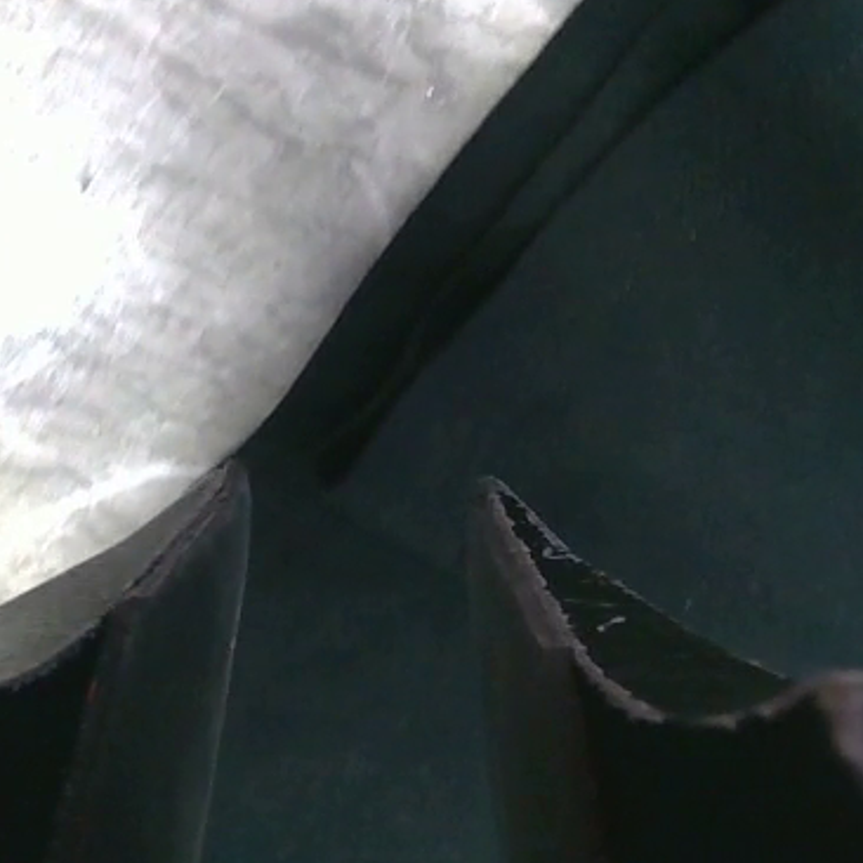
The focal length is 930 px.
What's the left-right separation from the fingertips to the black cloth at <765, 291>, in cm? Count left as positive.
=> -7.6
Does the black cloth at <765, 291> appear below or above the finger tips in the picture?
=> above
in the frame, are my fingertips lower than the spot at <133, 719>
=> no
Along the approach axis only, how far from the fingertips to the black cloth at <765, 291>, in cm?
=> 4.5
